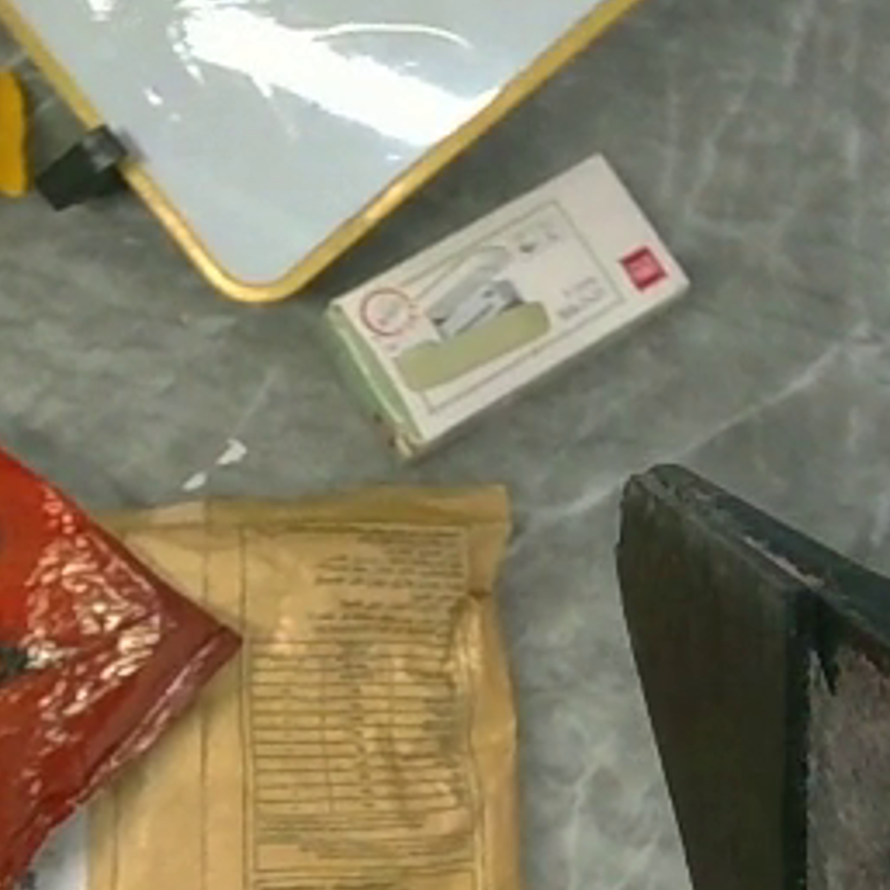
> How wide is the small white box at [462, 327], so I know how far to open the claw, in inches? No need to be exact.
2
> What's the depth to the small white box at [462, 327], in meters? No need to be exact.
0.43
